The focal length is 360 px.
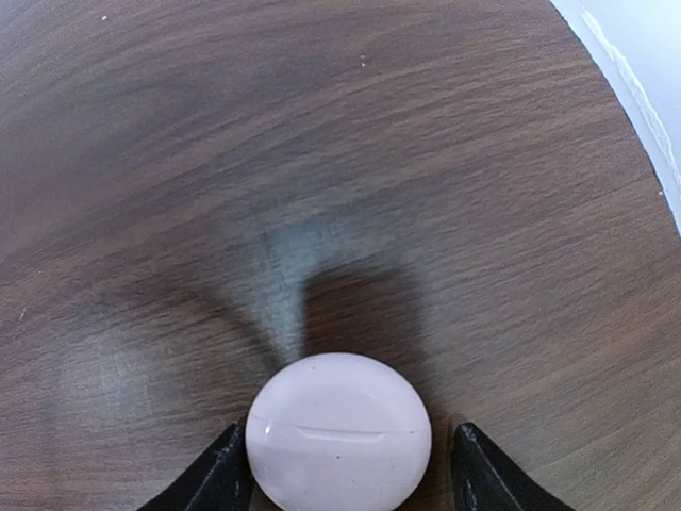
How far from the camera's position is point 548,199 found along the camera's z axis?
0.376 feet

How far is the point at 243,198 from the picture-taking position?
113 millimetres

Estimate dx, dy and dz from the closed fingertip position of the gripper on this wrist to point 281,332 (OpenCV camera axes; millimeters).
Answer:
(-21, -31, 13)

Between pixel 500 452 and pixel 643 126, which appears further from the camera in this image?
pixel 643 126

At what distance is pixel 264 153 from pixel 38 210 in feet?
0.335

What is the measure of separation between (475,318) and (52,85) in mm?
214

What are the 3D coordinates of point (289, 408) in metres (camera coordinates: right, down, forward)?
(-0.014, 0.039, 0.084)

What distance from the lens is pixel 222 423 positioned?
0.325ft

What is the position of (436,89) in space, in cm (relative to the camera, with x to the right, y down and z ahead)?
(3.4, -6.1, 12.2)

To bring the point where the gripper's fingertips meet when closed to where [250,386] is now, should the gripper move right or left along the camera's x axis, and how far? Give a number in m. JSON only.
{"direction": "left", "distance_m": 0.030}

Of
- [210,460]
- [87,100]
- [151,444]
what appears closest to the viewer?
[210,460]

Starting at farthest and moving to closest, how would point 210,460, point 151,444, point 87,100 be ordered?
point 87,100 → point 151,444 → point 210,460

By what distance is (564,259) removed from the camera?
110mm

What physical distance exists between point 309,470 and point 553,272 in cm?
9.9

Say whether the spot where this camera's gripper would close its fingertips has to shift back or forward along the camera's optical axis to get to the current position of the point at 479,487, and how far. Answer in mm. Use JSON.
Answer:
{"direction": "back", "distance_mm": 25}

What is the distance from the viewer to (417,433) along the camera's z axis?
84mm

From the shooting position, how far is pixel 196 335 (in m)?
0.104

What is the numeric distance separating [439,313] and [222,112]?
102 mm

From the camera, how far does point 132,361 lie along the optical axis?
0.334 feet

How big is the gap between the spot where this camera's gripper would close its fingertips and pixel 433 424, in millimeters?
27

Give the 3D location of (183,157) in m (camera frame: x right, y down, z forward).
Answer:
(-0.057, -0.034, 0.116)

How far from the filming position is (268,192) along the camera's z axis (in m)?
0.113

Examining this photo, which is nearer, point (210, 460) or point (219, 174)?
point (210, 460)

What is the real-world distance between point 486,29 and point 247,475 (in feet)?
0.619

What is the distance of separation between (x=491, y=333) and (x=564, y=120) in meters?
0.092

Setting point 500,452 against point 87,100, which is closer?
point 500,452

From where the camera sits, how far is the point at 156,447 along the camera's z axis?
0.316 feet
